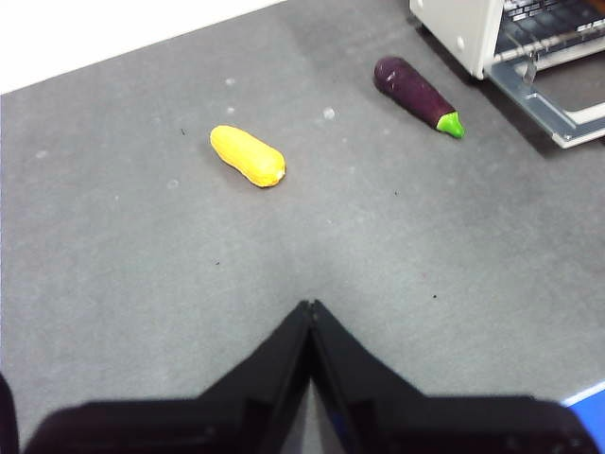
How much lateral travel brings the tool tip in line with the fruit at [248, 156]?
left 7.5 cm

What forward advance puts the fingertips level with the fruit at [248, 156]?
40.7 cm

